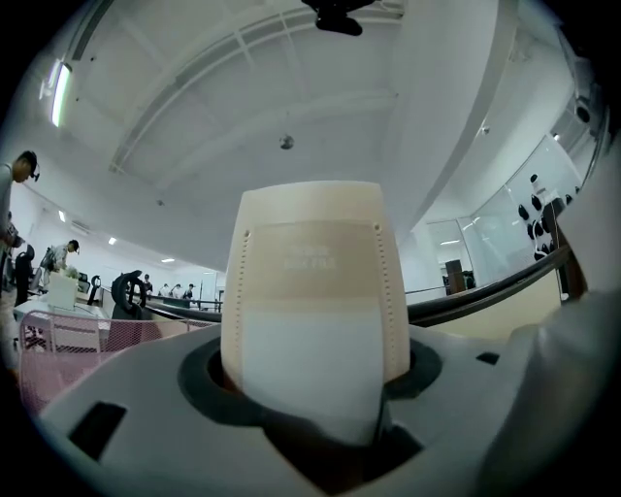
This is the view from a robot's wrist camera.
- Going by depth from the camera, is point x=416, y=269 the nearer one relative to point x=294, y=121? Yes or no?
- No
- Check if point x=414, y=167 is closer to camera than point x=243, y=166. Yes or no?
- Yes
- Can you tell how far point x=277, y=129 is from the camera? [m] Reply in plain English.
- Maybe 2.02 m.
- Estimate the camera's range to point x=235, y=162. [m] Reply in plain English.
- It's about 2.52 m away.
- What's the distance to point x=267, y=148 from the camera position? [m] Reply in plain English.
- Roughly 2.34 m from the viewpoint.
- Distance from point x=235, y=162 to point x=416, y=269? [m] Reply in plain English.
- I get 4.41 m.
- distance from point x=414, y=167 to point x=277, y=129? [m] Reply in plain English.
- Straight line: 2.28 m.
